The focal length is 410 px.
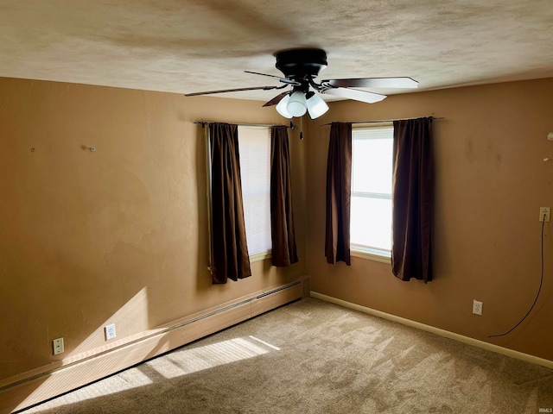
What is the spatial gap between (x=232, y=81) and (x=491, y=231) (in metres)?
2.52

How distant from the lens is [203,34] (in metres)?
1.78

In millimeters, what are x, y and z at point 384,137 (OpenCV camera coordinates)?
(1095, -708, 4129)

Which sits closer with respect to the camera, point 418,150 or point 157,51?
point 157,51

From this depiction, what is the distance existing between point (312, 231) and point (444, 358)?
2003 millimetres

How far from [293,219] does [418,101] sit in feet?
5.94

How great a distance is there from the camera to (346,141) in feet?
14.1

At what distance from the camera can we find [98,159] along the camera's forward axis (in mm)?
3186

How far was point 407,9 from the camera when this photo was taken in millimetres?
1500

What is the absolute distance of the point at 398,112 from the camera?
156 inches

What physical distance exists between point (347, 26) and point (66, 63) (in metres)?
1.62

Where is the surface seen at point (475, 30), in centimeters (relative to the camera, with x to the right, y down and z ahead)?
(88, -78, 178)

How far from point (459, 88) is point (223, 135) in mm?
2164

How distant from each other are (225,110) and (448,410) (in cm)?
313

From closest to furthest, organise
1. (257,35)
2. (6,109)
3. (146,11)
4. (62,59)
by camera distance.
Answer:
(146,11), (257,35), (62,59), (6,109)

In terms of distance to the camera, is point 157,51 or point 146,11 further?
point 157,51

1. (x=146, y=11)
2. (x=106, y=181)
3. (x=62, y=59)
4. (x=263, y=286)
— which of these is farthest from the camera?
(x=263, y=286)

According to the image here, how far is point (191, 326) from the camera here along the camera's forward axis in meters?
3.83

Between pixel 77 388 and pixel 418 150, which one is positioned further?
pixel 418 150

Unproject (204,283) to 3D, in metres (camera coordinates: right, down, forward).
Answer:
(-0.71, 0.75, 3.99)

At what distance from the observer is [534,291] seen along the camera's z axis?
3332 millimetres

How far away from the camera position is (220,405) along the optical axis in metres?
2.90

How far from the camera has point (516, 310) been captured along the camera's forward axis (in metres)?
3.44
